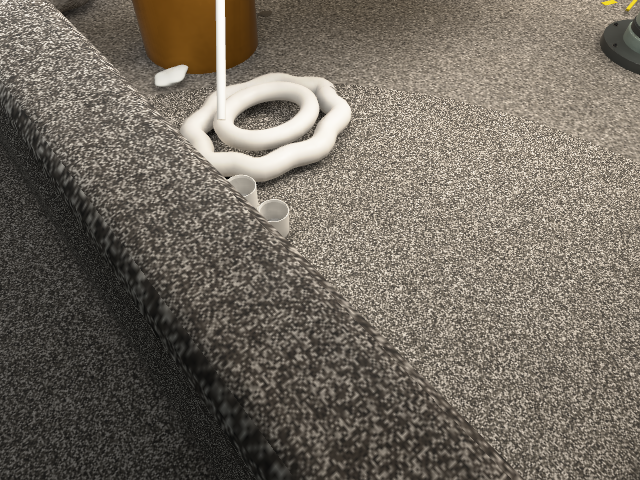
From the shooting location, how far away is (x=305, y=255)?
1640 mm

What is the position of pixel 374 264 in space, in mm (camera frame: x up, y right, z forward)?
(-79, 176, 1625)

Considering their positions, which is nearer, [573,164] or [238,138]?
[238,138]

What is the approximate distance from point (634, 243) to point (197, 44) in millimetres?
1860

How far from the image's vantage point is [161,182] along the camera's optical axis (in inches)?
22.60

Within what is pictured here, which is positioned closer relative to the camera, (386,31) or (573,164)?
(573,164)

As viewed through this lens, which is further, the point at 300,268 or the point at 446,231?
the point at 446,231

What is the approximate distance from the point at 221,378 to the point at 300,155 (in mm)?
1449

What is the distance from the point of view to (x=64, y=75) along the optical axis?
0.699 meters

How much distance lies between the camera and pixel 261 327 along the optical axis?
46.2 cm

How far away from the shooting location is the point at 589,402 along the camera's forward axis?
1356 mm

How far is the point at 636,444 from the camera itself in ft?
4.231

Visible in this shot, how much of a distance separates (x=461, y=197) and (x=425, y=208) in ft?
0.493

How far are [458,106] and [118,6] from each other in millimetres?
1827

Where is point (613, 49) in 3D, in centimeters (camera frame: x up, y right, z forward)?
(91.1, 140.4, 240.3)

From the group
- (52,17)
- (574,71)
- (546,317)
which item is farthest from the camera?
(574,71)

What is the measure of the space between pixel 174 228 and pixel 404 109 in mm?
1774

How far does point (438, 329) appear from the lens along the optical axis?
1482 mm

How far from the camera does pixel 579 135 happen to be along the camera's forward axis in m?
2.064

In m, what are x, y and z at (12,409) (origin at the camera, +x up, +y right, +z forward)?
(-0.439, -0.797, 1.302)

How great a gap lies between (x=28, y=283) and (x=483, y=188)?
1.565 metres

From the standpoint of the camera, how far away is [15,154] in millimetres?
1133

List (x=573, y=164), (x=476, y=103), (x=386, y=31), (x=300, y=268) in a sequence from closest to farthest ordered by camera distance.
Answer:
1. (x=300, y=268)
2. (x=573, y=164)
3. (x=476, y=103)
4. (x=386, y=31)
